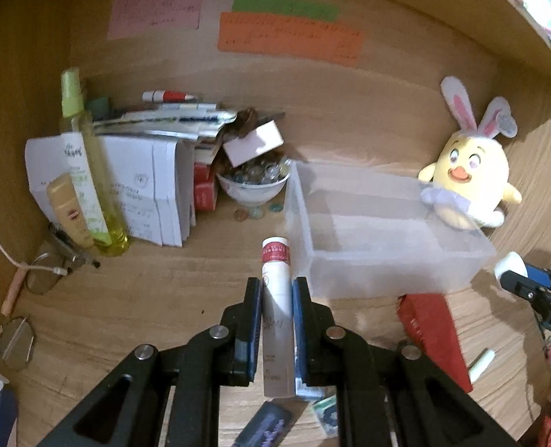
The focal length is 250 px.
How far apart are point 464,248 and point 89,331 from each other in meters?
0.472

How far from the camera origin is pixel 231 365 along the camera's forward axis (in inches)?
2.57

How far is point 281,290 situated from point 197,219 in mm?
239

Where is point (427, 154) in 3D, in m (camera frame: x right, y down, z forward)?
(0.302, -0.138, 0.410)

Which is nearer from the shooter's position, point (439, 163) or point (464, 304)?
point (464, 304)

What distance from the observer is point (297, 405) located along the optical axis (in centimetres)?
16.1

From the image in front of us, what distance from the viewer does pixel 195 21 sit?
24.2 centimetres

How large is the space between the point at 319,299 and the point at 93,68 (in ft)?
1.513

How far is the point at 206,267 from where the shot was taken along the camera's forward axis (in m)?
0.265

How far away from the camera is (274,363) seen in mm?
98

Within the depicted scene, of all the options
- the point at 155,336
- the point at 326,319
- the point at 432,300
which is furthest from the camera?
the point at 432,300

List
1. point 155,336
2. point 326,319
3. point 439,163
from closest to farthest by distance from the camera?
point 326,319 → point 155,336 → point 439,163

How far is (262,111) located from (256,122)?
0.060m

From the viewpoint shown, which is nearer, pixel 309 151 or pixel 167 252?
pixel 167 252

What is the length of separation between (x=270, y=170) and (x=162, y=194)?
0.150m

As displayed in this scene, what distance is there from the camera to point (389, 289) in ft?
0.795

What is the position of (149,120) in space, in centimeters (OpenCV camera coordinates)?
(-14.1, -11.5, 23.3)

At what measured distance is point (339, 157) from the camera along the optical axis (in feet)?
1.334

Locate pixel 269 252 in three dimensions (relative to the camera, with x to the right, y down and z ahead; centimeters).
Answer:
(-0.3, 1.5, 13.2)

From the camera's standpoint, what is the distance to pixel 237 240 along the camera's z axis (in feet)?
0.994

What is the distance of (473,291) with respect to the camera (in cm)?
26.0

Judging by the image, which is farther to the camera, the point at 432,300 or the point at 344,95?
the point at 344,95

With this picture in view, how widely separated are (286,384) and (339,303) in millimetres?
165
